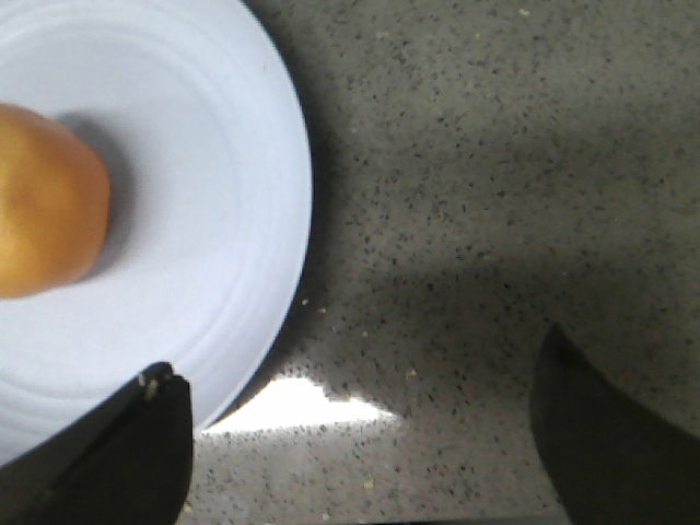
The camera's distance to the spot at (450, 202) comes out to 231 mm.
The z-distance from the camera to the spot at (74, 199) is 205 mm.
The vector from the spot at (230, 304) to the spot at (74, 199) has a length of 73 mm.
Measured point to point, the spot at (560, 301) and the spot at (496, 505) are 86 mm apart.
